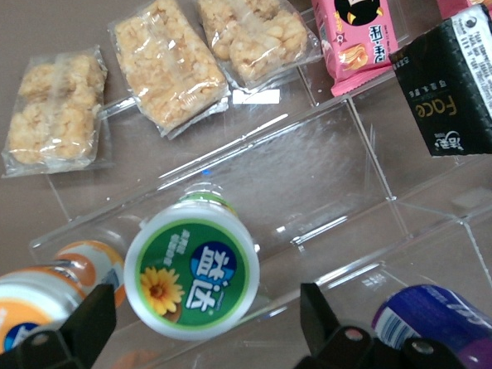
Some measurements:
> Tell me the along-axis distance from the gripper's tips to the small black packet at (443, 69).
approximately 1.0 in
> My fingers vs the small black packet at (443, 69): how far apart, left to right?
right by 4.8 in
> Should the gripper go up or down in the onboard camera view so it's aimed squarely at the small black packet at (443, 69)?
up
